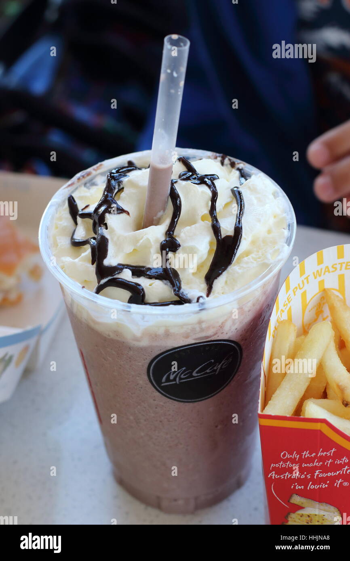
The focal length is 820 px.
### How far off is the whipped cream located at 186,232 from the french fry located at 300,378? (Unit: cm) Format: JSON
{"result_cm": 6.8}

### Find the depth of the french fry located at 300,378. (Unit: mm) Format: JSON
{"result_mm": 296}

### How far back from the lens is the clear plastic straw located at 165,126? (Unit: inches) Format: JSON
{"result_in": 11.4}

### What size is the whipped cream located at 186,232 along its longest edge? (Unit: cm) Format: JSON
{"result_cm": 8.9}

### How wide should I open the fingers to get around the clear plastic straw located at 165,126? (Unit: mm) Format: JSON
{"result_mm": 8}

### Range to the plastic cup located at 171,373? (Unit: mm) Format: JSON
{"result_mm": 307}

